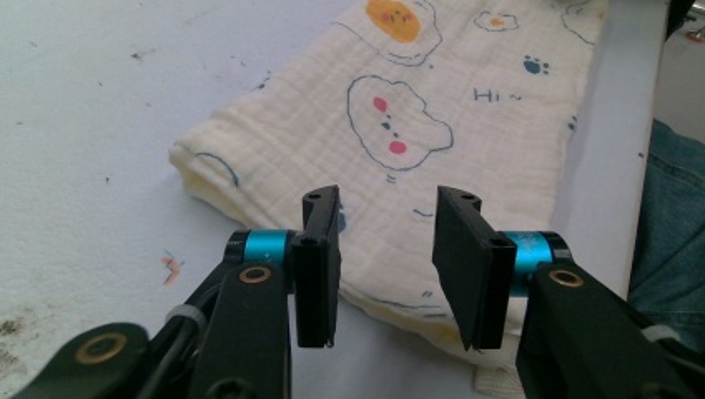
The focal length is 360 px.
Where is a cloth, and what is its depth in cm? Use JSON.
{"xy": [426, 100], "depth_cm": 19.7}
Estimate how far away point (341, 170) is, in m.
0.157
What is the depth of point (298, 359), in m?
0.117
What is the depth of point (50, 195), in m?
0.145
